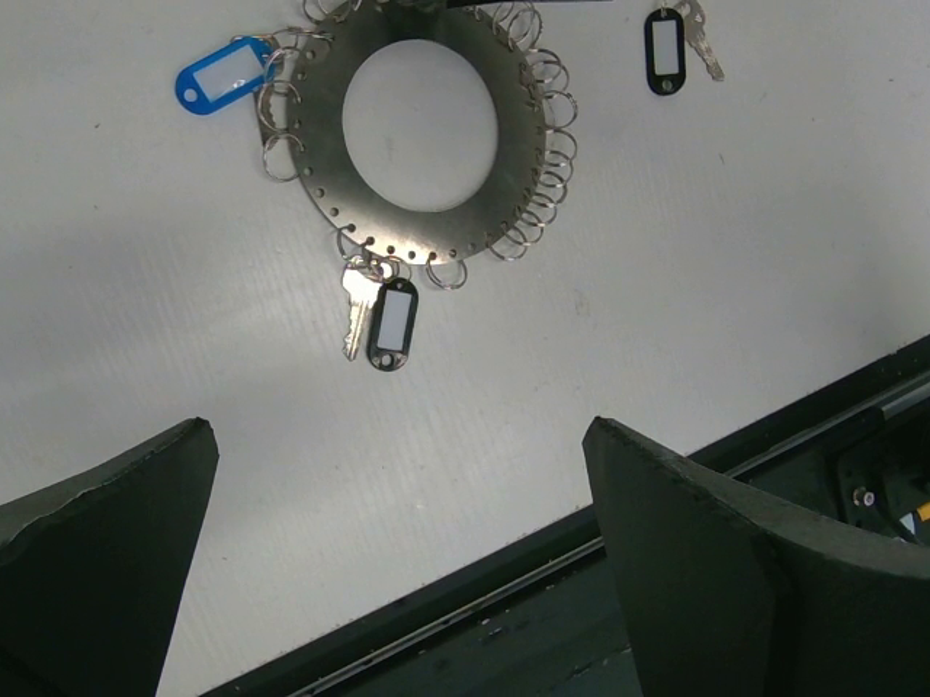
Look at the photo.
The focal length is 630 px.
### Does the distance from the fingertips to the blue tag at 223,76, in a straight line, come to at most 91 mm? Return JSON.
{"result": false}

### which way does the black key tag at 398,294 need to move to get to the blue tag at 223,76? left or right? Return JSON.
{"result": "left"}

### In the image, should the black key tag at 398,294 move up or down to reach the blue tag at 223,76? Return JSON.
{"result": "up"}

